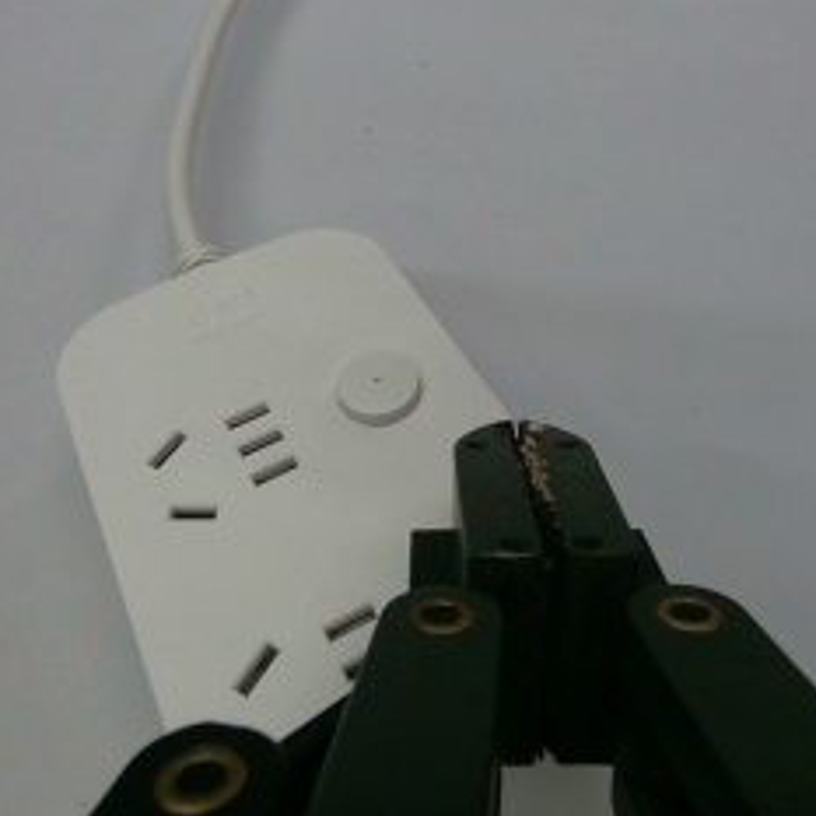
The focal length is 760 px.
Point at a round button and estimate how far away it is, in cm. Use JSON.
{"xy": [379, 390], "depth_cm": 10.5}
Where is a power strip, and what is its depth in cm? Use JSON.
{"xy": [274, 397], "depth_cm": 12.7}
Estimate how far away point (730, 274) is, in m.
0.182
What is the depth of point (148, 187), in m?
0.210
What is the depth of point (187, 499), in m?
0.110
